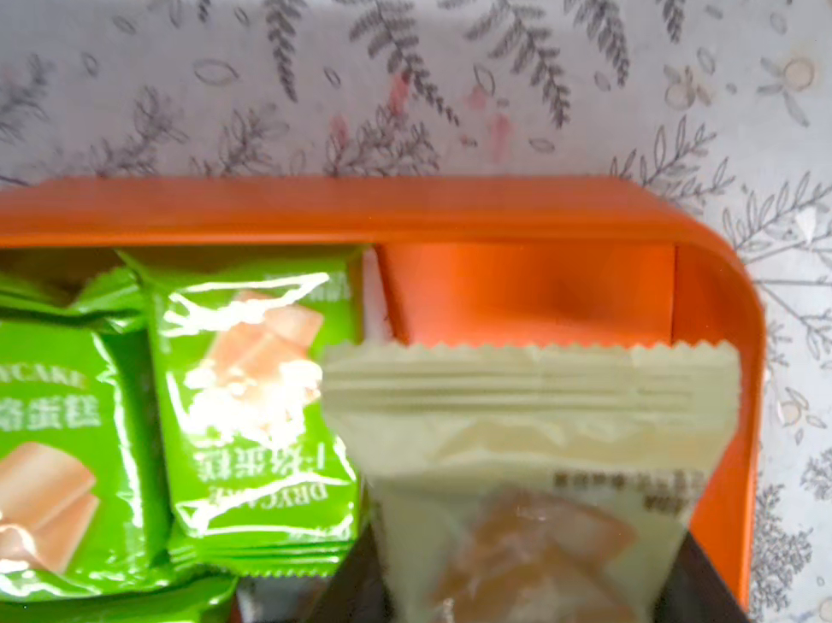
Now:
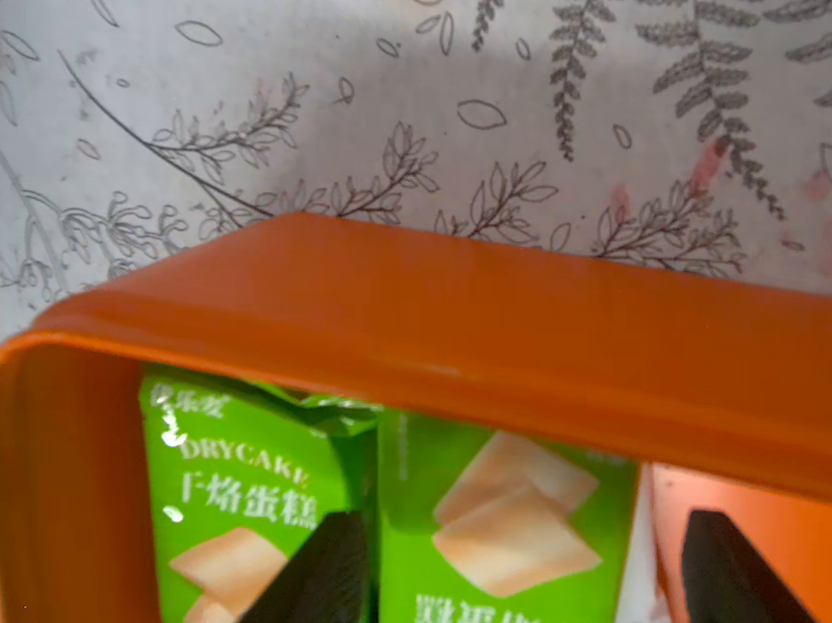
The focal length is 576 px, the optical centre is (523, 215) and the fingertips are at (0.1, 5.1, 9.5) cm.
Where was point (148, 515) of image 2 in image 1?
out of view
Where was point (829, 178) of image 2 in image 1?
[484, 90]
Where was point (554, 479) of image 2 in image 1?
[291, 323]
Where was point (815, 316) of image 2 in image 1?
[490, 187]
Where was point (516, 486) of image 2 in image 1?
[262, 338]
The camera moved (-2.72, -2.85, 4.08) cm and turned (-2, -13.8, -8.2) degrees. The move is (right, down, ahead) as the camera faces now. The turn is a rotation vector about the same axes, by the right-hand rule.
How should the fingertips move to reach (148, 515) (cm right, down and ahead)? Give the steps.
Match in image 1: out of view, so can't triangulate
Depth ~ 11.8 cm
Right of the camera ~ -7.7 cm
Down from the camera ~ 5.8 cm
From the fingertips = (right, down, depth) - fingertips = (-7.7, 5.8, 11.8) - (0.1, 5.1, 9.5) = (-7.8, 0.7, 2.3) cm
Between the fingers? no
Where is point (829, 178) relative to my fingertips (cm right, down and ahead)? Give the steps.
Match in image 1: (484, 90)
Lens distortion: small
Corrected for the turn = (484, 90) rotated by (2, 13.8, 8.2) degrees = (644, 72)
Disparity in x = 644 - 829 = -185 px
Pixels from centre = 644 - 523 = 121 px
Depth = (focal length * move right - pixels from centre * move ahead) / disparity = (576 * (-2.72) - 121 * 4.08) / (-185) = (-1566.72 - 493.68) / (-185) = -2060.4 / (-185) = 11.1 cm
Right of the camera = (x - centre x) * depth / focal length = (829 - 523) * 11.1 / 576 = 5.9 cm
Down from the camera = (y - centre y) * depth / focal length = (178 - 215) * 11.1 / 576 = -0.7 cm
From the fingertips = (right, down, depth) - fingertips = (5.9, -0.7, 11.1) - (0.1, 5.1, 9.5) = (5.8, -5.8, 1.6) cm
Between the fingers? no
